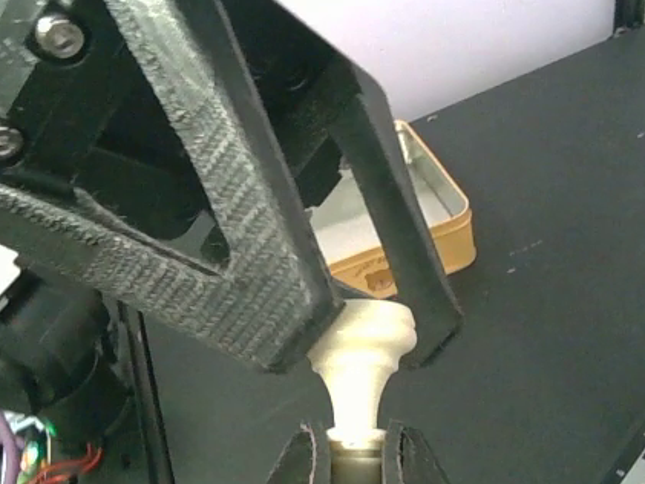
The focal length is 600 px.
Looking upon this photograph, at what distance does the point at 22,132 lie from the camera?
9.8 centimetres

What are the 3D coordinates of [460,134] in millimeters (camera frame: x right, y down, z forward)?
(156, -122, 676)

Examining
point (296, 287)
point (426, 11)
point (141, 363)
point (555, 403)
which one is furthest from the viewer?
point (426, 11)

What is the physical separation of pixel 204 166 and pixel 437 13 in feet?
2.361

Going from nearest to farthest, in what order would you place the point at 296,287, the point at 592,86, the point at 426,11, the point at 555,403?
the point at 296,287 < the point at 555,403 < the point at 592,86 < the point at 426,11

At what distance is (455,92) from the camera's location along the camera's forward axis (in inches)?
31.66

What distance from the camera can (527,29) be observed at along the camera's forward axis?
792 millimetres

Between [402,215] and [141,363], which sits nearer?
[402,215]

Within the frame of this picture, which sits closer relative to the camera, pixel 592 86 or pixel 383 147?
pixel 383 147

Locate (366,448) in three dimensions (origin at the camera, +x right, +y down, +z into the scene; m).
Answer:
(0.007, 0.032, 0.092)

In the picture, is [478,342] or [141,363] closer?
[478,342]

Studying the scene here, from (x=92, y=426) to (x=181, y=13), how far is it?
0.421m

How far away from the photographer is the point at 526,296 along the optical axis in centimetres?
47.2

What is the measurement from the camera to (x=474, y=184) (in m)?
0.600

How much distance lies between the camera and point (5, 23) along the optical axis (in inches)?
3.59

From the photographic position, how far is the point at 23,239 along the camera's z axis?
9.8 centimetres

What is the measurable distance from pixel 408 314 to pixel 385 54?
2.233 ft

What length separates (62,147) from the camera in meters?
0.103

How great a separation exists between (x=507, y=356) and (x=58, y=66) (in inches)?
15.72

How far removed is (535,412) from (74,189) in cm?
36.5

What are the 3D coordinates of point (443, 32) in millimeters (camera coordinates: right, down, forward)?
(152, -262, 750)

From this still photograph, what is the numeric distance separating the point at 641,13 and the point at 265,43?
2.826 feet

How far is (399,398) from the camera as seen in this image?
1.416ft
